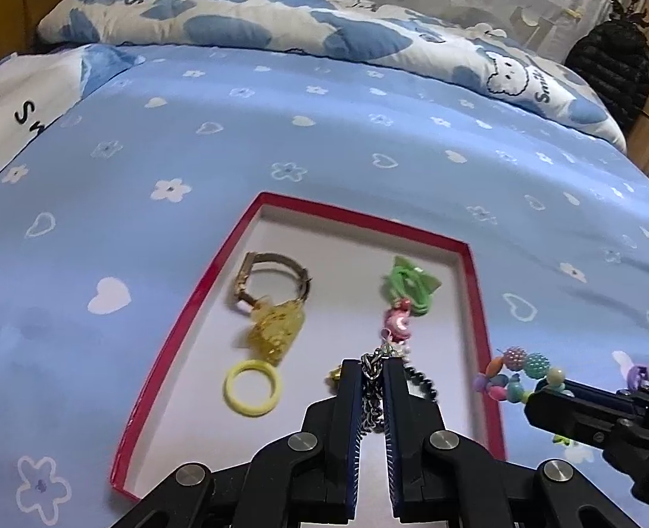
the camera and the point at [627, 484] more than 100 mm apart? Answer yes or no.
yes
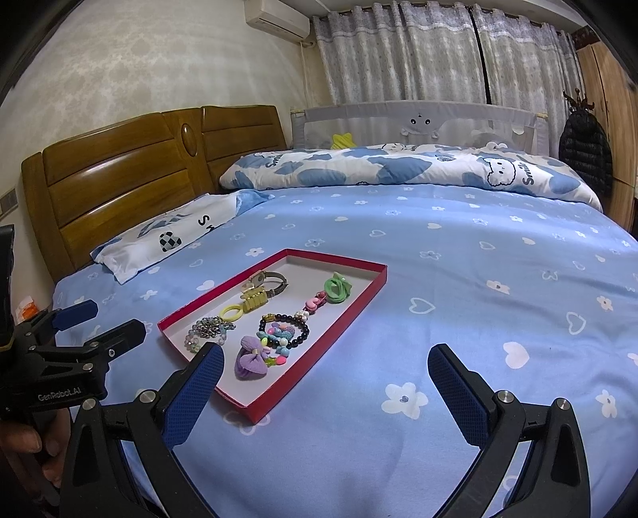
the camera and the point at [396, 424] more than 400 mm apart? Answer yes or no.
no
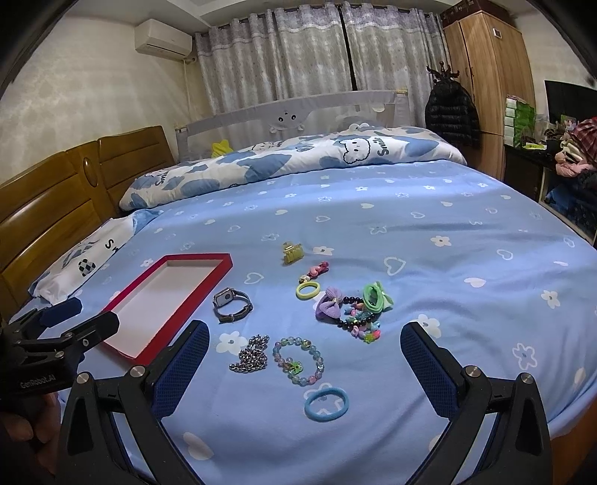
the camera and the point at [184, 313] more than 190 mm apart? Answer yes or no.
yes
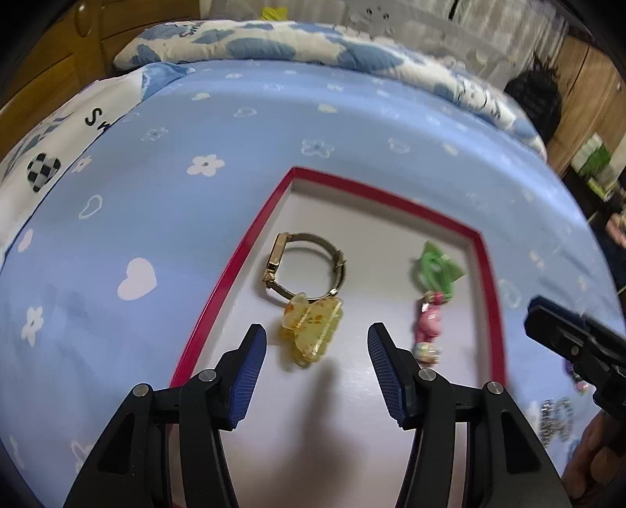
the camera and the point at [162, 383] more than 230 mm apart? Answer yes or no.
no
